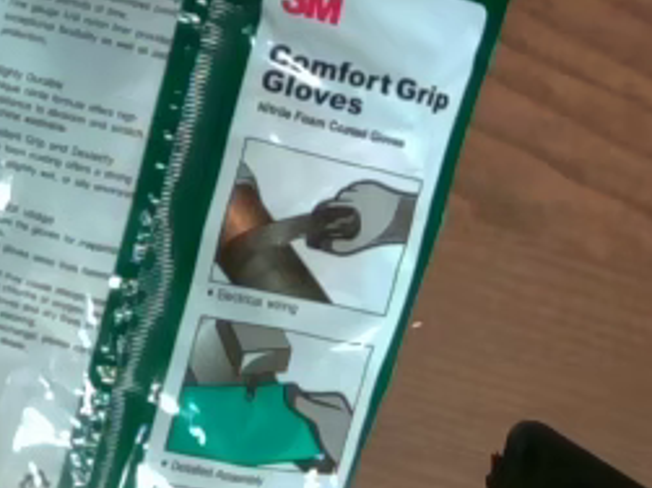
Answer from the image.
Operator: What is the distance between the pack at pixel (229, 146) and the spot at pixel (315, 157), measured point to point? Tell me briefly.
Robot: Around 23 millimetres, point to point.
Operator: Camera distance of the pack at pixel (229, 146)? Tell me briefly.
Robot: Looks like 214 millimetres.
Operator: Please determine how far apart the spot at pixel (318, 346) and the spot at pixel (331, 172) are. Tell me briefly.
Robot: About 48 millimetres apart.
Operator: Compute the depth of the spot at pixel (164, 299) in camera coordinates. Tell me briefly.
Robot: Roughly 217 millimetres.
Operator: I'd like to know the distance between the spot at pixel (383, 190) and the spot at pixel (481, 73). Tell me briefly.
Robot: ~41 millimetres
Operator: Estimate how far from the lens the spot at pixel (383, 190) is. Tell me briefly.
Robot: The spot at pixel (383, 190) sits about 231 millimetres away.
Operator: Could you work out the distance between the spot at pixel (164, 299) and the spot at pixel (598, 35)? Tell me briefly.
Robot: Around 143 millimetres, point to point.
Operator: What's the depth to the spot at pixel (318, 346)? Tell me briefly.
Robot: 235 millimetres or so.
